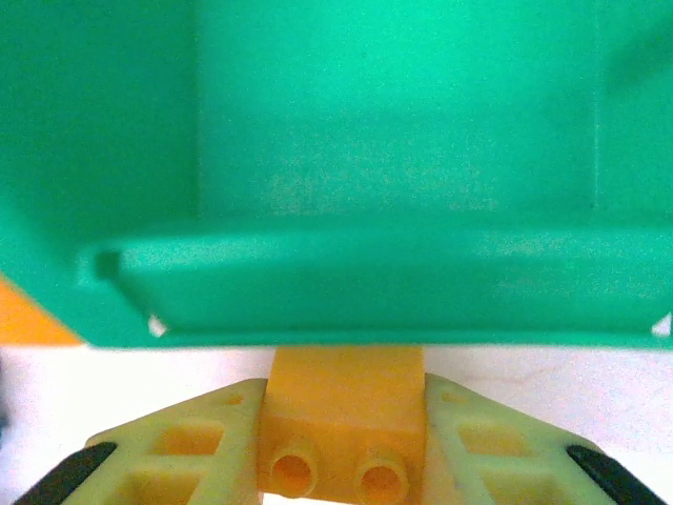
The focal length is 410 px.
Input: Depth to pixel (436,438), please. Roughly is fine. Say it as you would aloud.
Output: Sixty-six millimetres
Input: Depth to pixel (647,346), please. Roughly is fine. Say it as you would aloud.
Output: Seventy-two millimetres
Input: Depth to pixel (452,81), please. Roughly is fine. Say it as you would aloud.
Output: One hundred millimetres
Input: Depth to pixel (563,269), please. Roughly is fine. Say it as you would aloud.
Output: Sixty millimetres
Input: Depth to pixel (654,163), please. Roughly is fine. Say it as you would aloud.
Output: Seventy-nine millimetres
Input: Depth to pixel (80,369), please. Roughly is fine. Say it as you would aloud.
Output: One hundred sixteen millimetres
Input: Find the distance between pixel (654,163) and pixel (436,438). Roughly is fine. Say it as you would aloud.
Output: Sixty-seven millimetres
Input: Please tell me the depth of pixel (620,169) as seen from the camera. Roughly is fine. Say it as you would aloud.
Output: Eighty-nine millimetres
